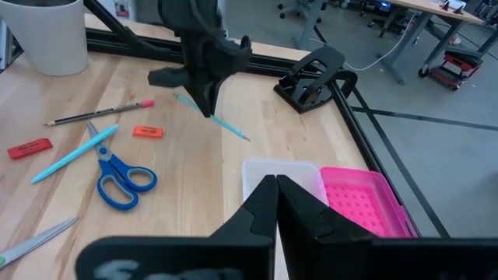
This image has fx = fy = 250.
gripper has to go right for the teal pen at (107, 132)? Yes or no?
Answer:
No.
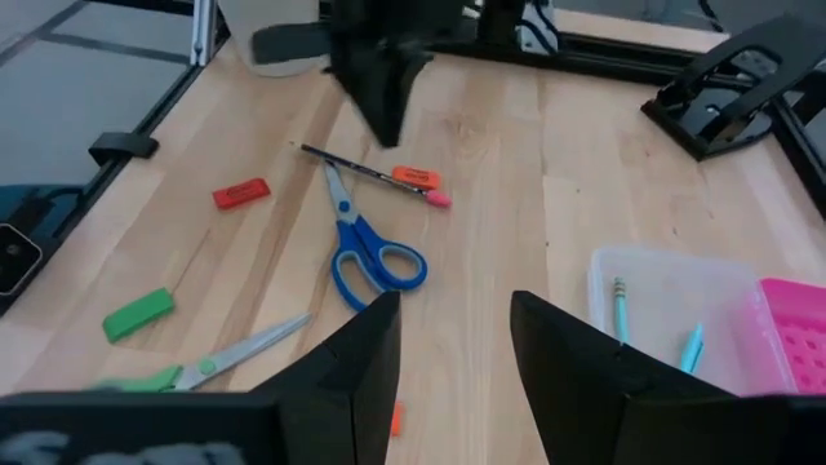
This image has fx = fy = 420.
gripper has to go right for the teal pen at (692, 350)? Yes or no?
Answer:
Yes.
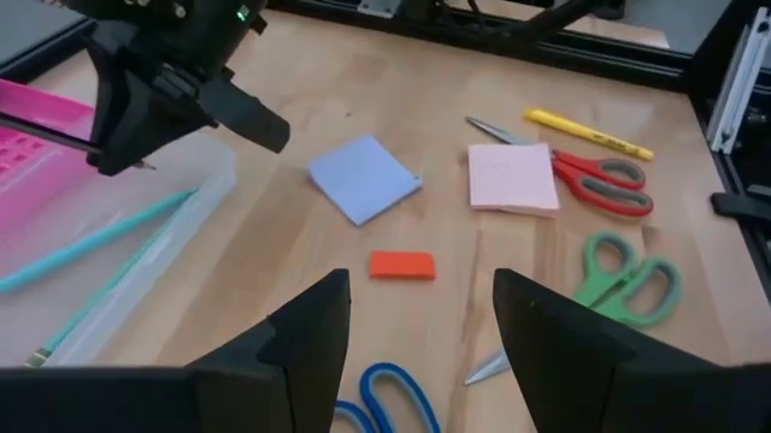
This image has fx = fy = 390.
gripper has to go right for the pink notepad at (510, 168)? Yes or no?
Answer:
Yes.
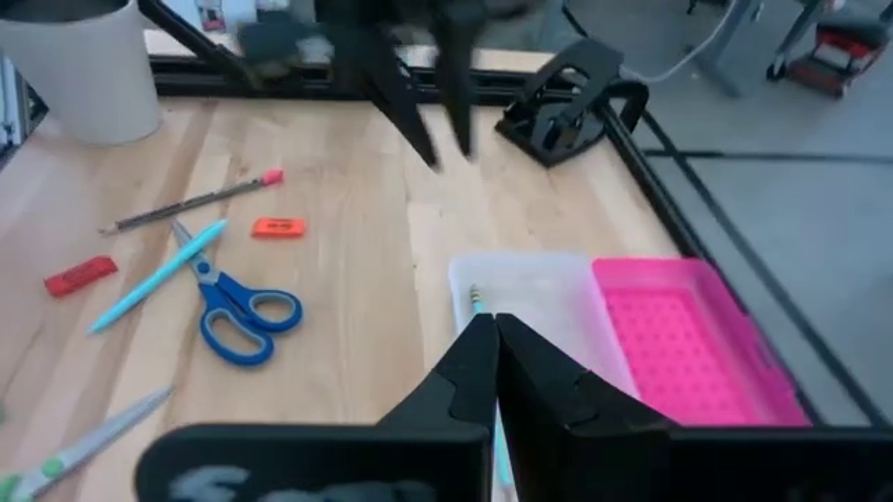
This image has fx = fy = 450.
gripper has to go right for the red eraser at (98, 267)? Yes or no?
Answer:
No.
